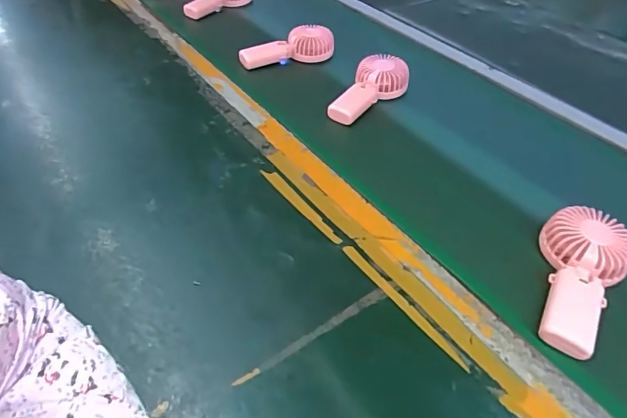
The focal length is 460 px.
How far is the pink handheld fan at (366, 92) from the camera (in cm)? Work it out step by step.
Edge pixels: (326, 113), (408, 67)
True size ~ 15.7 cm
Size in pixels = sqrt((408 - 326)**2 + (113 - 67)**2) = 94 px
Depth = focal length * true size / size in pixels = 460 * 15.7 / 94 = 76.8 cm
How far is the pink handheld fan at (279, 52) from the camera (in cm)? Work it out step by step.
Edge pixels: (238, 53), (334, 43)
True size ~ 18.5 cm
Size in pixels = sqrt((334 - 238)**2 + (53 - 43)**2) = 97 px
Depth = focal length * true size / size in pixels = 460 * 18.5 / 97 = 87.7 cm
